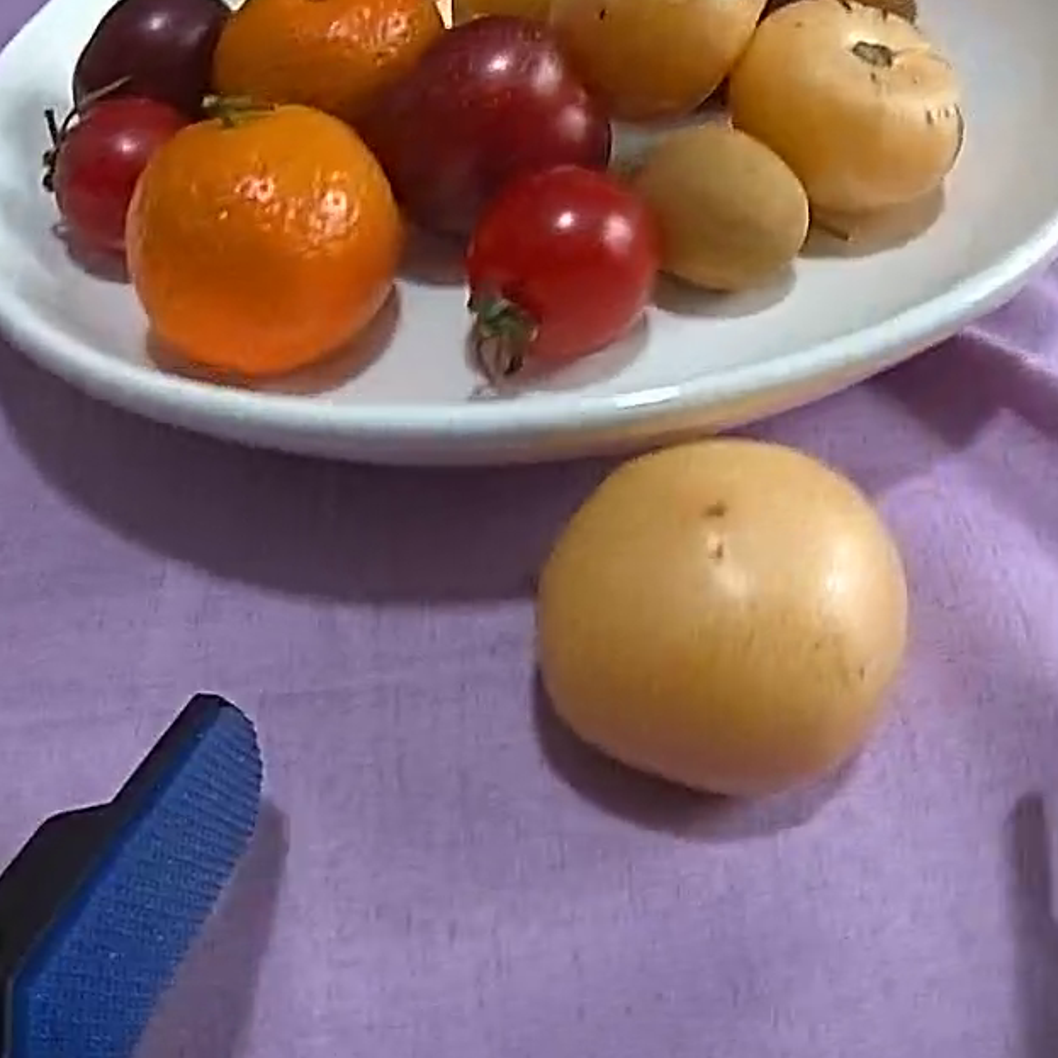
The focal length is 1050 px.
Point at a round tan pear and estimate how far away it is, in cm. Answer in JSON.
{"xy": [724, 600], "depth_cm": 11.4}
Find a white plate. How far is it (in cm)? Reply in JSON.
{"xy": [1035, 48], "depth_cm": 21.6}
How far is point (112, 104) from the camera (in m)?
0.176
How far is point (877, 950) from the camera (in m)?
0.118
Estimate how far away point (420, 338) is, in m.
0.175
